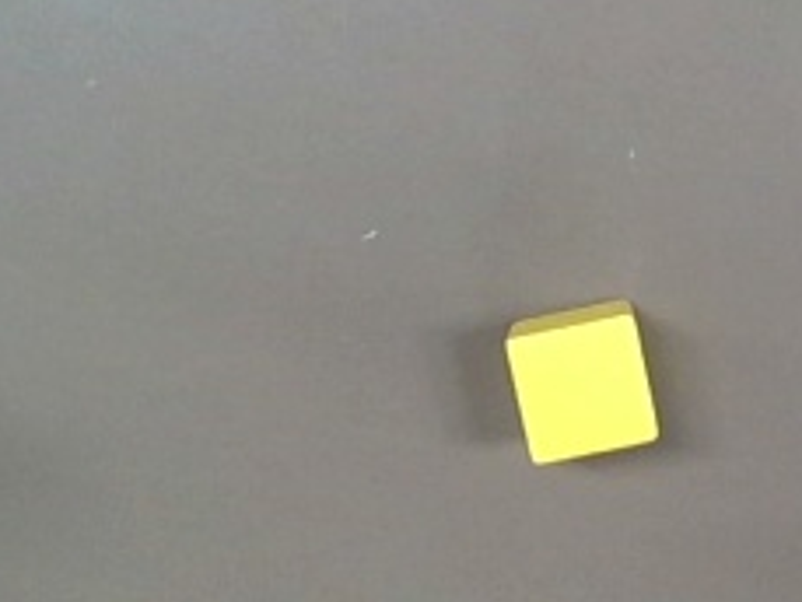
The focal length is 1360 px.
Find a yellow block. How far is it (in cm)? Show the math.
Position in the image: (579, 358)
Edge pixels: (567, 314), (596, 454)
Size in the image = sqrt((596 - 567)^2 + (454 - 314)^2) = 143 px
True size ≈ 5.4 cm
Distance from the camera = focal length * true size / size in the image = 1360 * 5.4 / 143 = 51.4 cm
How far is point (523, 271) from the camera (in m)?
0.556
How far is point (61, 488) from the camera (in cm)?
57.5
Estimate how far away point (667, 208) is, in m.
0.551
